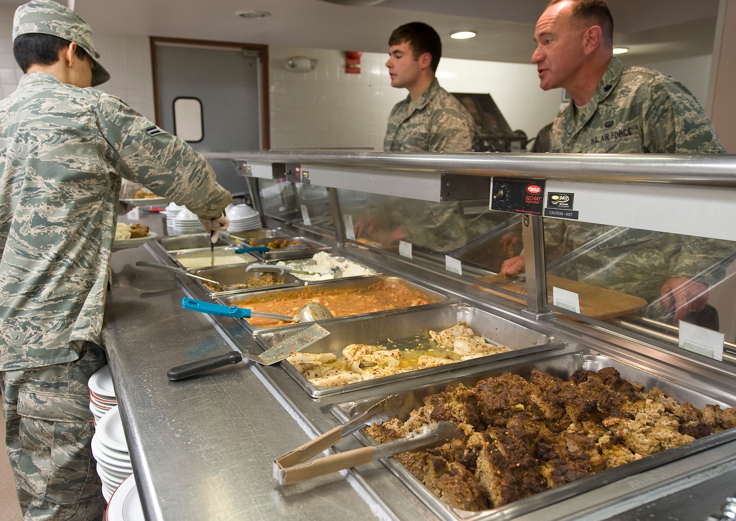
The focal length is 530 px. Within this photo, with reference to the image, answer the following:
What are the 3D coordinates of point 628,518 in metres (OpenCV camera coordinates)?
(0.37, 0.37, 0.77)

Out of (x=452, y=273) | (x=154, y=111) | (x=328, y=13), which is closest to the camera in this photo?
(x=452, y=273)

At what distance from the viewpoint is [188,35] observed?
4735mm

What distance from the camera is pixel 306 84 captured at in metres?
5.92

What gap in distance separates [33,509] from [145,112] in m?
4.49

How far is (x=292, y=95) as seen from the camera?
5890 mm

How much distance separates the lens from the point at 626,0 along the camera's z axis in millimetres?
4247

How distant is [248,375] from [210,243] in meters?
1.85

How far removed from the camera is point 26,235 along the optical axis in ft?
5.18

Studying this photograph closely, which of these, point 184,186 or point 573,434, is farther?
point 184,186

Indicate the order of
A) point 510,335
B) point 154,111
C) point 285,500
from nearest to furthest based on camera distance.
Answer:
point 285,500 → point 510,335 → point 154,111

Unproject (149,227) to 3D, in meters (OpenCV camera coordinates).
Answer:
(-1.51, -0.23, 3.61)

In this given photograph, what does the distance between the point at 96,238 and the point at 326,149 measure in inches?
34.5

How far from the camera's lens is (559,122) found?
7.90 ft

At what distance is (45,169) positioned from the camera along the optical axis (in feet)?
5.14

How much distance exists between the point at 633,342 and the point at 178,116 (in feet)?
17.2

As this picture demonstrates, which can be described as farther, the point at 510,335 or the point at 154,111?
the point at 154,111

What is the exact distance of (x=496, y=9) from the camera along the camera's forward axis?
382 cm

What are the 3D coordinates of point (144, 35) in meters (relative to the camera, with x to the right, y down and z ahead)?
(-2.11, -2.11, 4.91)

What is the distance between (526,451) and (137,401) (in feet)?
2.67

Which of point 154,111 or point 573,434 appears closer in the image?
point 573,434

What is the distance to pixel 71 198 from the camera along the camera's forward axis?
5.29 ft

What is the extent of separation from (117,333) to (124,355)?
216 mm
